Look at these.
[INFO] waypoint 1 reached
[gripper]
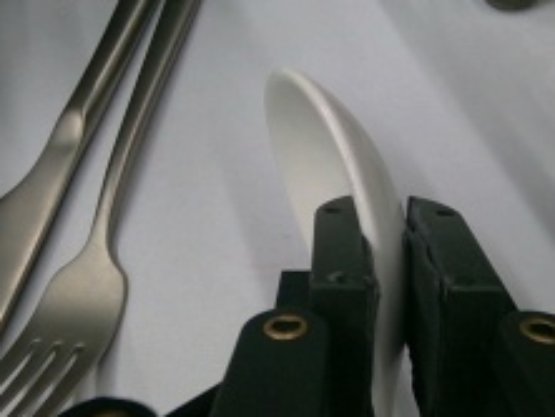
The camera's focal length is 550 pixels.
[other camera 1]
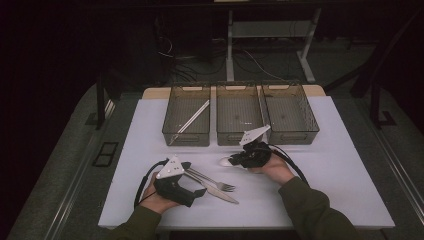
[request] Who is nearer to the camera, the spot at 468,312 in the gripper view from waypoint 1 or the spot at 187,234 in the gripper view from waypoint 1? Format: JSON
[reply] {"value": "spot at 468,312 in the gripper view from waypoint 1"}
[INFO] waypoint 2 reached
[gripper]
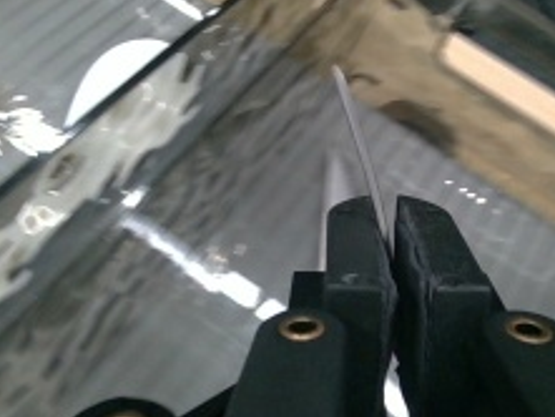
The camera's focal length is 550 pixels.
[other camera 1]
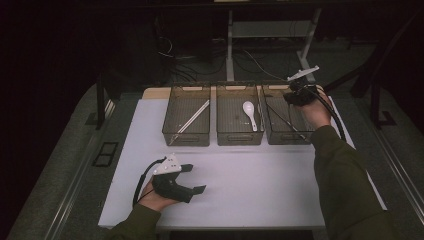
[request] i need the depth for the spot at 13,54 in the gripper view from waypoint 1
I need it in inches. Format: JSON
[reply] {"value_in": 8.0}
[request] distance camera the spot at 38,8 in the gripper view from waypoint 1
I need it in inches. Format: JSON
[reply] {"value_in": 8.4}
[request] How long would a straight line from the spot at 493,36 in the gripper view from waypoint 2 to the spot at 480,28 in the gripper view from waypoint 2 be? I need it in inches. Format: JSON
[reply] {"value_in": 0.2}
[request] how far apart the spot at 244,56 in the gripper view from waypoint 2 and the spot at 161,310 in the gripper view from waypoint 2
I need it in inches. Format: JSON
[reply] {"value_in": 3.8}
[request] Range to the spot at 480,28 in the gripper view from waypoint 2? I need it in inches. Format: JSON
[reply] {"value_in": 8.1}
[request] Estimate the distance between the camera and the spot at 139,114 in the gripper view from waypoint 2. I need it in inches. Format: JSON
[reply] {"value_in": 6.5}
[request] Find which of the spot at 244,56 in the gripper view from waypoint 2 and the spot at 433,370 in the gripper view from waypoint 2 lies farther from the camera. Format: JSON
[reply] {"value": "spot at 244,56 in the gripper view from waypoint 2"}
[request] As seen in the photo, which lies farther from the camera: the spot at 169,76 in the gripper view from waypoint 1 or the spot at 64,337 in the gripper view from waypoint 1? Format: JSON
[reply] {"value": "spot at 169,76 in the gripper view from waypoint 1"}
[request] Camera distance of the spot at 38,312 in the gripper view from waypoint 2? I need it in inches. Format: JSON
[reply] {"value_in": 7.4}
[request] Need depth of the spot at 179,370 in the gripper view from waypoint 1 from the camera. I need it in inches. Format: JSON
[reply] {"value_in": 5.3}
